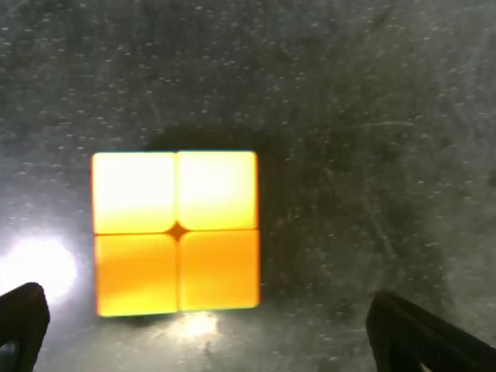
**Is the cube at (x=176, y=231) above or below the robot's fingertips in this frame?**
above

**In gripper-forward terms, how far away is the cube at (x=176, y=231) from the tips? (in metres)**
0.013

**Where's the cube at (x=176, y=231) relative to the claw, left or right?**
left

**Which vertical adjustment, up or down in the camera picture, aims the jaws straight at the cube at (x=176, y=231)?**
up

